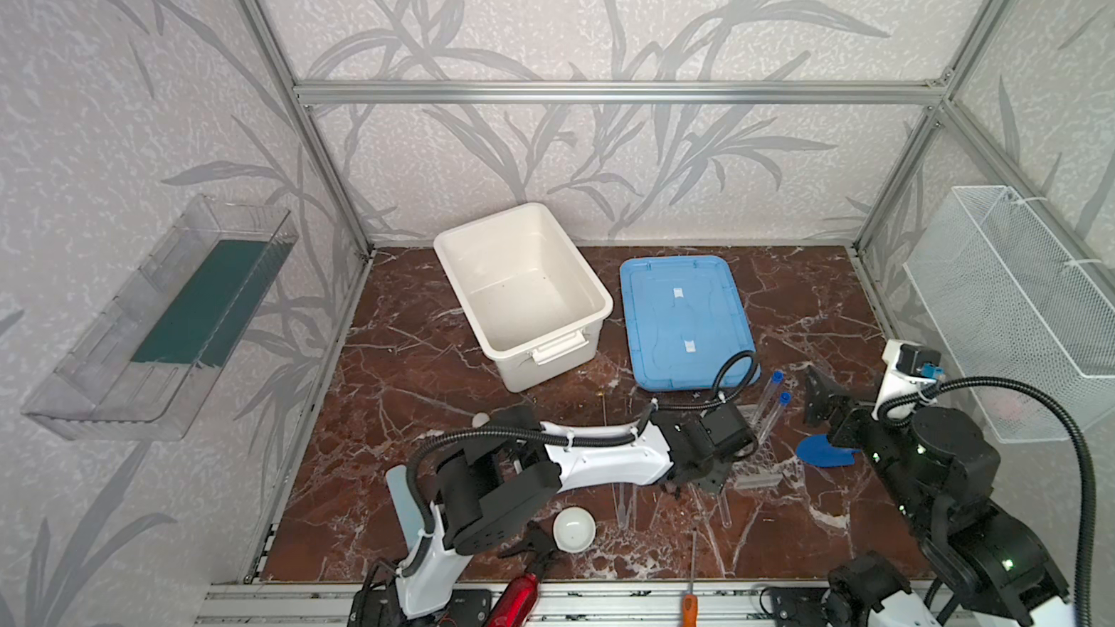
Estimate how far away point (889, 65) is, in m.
0.956
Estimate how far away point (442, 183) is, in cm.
115.1
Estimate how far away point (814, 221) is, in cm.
124.9
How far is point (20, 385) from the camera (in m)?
0.530
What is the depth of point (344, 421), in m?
0.959
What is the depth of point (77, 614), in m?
0.585
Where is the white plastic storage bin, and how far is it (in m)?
(538, 307), 1.118 m
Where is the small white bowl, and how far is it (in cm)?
(573, 527), 82.5 cm
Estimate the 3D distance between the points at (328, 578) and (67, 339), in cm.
47.3
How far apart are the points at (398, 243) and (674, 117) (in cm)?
70.5
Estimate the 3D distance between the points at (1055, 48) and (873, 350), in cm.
56.9
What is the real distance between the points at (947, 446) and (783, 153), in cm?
76.5
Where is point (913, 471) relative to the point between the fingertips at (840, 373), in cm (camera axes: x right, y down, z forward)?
-2.0, 6.3, -18.9
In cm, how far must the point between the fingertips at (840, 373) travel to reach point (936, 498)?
21.9
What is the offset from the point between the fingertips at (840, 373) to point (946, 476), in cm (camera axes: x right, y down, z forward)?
-0.5, 6.0, -21.2
